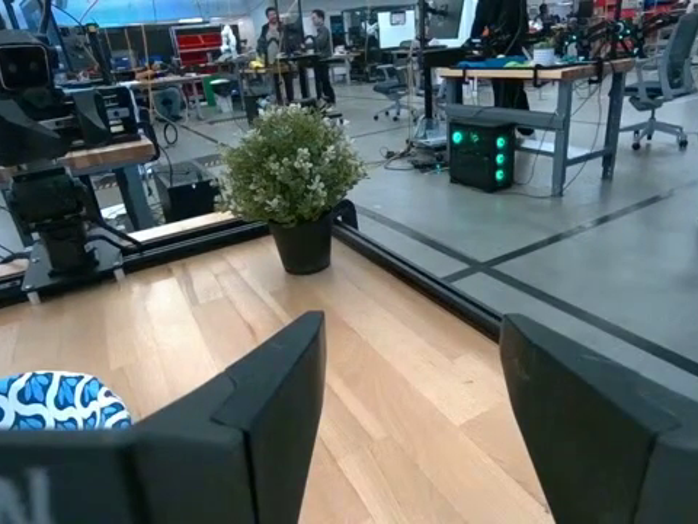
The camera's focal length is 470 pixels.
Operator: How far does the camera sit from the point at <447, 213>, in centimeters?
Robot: 340.4 cm.
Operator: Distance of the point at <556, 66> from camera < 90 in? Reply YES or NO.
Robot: NO
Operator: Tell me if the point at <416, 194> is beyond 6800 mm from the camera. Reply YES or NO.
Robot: NO
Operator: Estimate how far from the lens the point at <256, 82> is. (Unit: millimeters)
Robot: 4818 mm or so.
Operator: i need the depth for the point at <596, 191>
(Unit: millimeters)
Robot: Roughly 3523 mm from the viewpoint.
